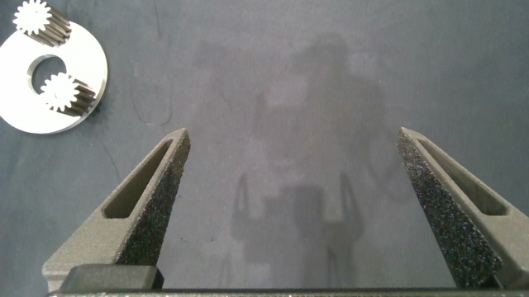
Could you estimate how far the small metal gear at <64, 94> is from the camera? roughly 27.7 cm
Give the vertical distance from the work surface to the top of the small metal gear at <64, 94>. roughly 3.9 cm
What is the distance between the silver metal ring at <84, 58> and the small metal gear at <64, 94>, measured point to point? roughly 6.2 cm
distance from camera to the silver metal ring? roughly 31.4 cm
